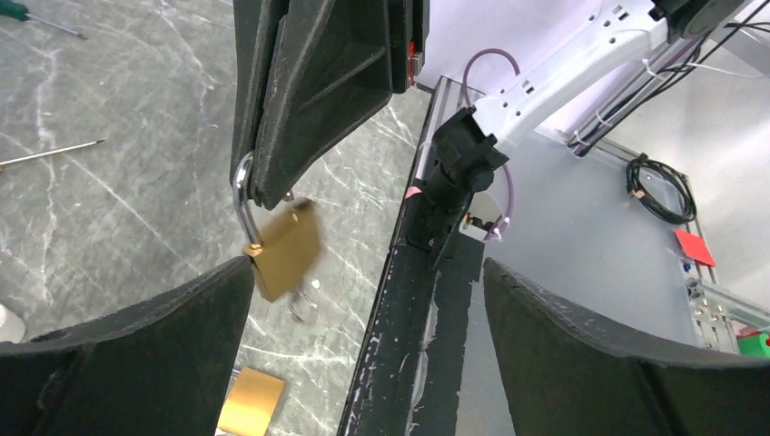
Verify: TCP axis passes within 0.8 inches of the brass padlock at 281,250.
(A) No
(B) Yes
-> (A)
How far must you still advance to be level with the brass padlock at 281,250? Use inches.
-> 0.4 inches
